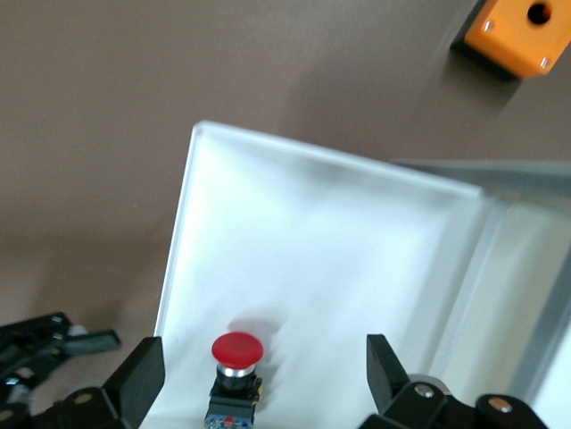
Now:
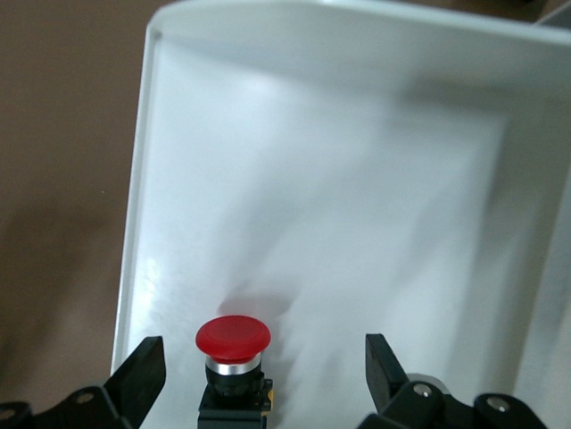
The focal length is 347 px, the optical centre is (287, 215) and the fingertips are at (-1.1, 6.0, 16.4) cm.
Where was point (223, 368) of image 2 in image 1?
[228, 371]
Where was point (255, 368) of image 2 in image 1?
[251, 372]
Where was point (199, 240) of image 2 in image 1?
[219, 278]
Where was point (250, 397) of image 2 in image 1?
[245, 391]
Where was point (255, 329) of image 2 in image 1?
[253, 344]
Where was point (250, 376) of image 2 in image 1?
[247, 378]
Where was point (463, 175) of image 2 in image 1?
[414, 249]
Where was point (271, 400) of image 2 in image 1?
[260, 393]
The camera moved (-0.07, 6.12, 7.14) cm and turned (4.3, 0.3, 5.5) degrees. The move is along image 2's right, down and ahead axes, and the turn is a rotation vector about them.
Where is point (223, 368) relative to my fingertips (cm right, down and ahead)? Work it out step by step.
Match in image 1: (228, 371)
Lens distortion: small
Corrected for the turn = (228, 371) rotated by (-4.3, -0.3, -5.5) degrees = (241, 409)
Disparity in y = 409 - 368 = 41 px
Pixels from centre = 409 - 215 = 194 px
Depth = (focal length * move down - pixels from centre * move ahead) / disparity = (347 * 6.12 - 194 * 7.14) / 41 = (2123.64 - 1385.16) / 41 = 738.48 / 41 = 18.0 cm
Right of the camera = (x - centre x) * depth / focal length = (223 - 287) * 18.0 / 347 = -3.3 cm
Down from the camera = (y - centre y) * depth / focal length = (368 - 215) * 18.0 / 347 = 7.9 cm
From the fingertips = (right, down, depth) - fingertips = (-3.3, 7.9, 18.0) - (-1.1, 6.0, 16.4) = (-2.2, 1.9, 1.6) cm
Between the fingers? no
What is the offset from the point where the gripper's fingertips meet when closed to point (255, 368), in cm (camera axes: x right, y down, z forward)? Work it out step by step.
Match in image 1: (251, 372)
Lens distortion: small
Corrected for the turn = (251, 372) rotated by (-4.3, -0.3, -5.5) degrees = (265, 408)
Disparity in y = 408 - 368 = 40 px
Pixels from centre = 408 - 215 = 193 px
Depth = (focal length * move down - pixels from centre * move ahead) / disparity = (347 * 6.12 - 193 * 7.14) / 40 = (2123.64 - 1378.02) / 40 = 745.62 / 40 = 18.6 cm
Right of the camera = (x - centre x) * depth / focal length = (255 - 287) * 18.6 / 347 = -1.7 cm
Down from the camera = (y - centre y) * depth / focal length = (368 - 215) * 18.6 / 347 = 8.2 cm
From the fingertips = (right, down, depth) - fingertips = (-1.7, 8.2, 18.6) - (-1.1, 6.0, 16.4) = (-0.6, 2.2, 2.2) cm
Between the fingers? no
